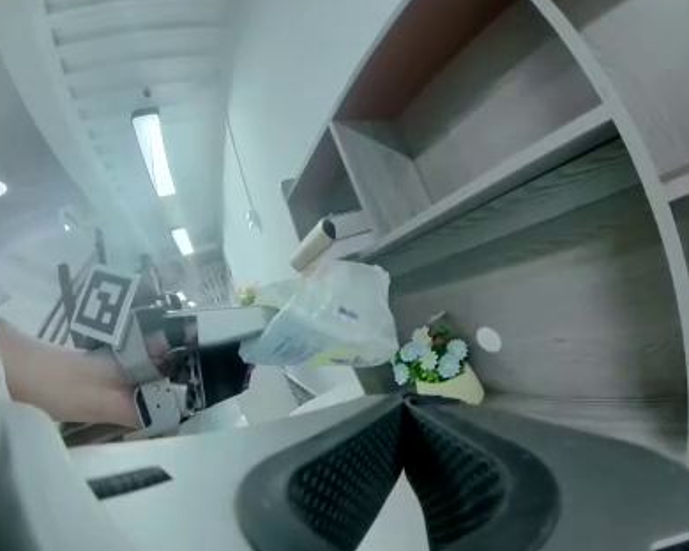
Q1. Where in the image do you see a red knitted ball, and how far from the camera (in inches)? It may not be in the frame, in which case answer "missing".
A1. missing

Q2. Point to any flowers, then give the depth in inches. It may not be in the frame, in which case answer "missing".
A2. (x=437, y=357), 15.6 in

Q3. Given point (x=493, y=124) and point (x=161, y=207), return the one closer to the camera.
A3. Point (x=493, y=124)

